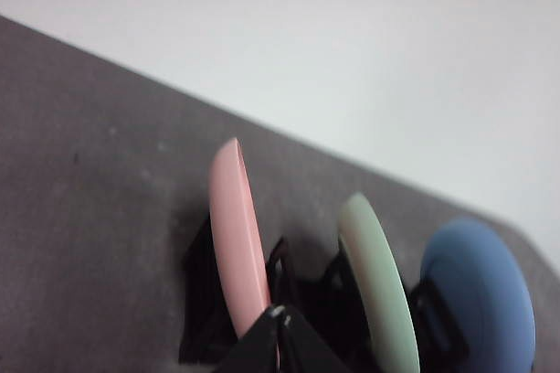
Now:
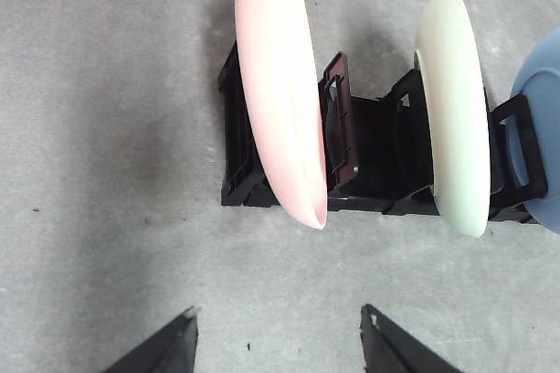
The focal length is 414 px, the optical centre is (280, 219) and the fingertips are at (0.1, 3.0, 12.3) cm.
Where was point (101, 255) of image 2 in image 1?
out of view
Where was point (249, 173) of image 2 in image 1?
[210, 317]
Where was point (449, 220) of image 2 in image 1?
[388, 368]
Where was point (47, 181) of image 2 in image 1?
[15, 332]
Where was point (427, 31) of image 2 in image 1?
[345, 221]
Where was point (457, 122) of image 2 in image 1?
[376, 276]
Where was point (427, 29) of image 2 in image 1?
[346, 220]
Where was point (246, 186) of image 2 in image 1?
[204, 338]
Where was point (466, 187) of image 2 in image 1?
[394, 329]
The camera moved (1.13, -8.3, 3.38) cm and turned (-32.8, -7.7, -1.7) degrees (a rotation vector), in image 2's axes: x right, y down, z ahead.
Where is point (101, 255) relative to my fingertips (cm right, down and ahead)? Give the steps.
Match in image 1: out of view, so can't triangulate
Depth by eye ≈ 29.8 cm
Right of the camera = (x - centre x) · depth / focal length = (101 - 280) · 29.8 / 414 = -12.9 cm
Down from the camera = (y - centre y) · depth / focal length = (255 - 219) · 29.8 / 414 = 2.6 cm
Offset = (right, down, depth) - fingertips = (-12.9, 2.6, 29.8) - (0.1, 3.0, 12.3) = (-13.0, -0.4, 17.5) cm
Is that point where the fingertips would close? no
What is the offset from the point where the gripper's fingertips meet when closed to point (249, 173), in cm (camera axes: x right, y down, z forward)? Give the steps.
Match in image 1: (210, 317)
Lens distortion: small
With the camera's turn undone = (210, 317) rotated by (32.8, 7.7, 1.7) degrees = (267, 71)
Disparity in y = 71 - 173 = -102 px
Pixels from centre = 71 - 219 = -148 px
Depth = (focal length · move down - pixels from centre · move ahead) / disparity = (414 · (-8.3) - (-148) · 3.38) / (-102) = (-3436.2 - (-500.24)) / (-102) = -2935.96 / (-102) = 28.8 cm
Right of the camera = (x - centre x) · depth / focal length = (249 - 280) · 28.8 / 414 = -2.2 cm
Down from the camera = (y - centre y) · depth / focal length = (173 - 219) · 28.8 / 414 = -3.2 cm
Offset = (right, down, depth) - fingertips = (-2.2, -3.2, 28.8) - (0.1, 3.0, 12.3) = (-2.3, -6.2, 16.5) cm
Is that point where the fingertips would close? no
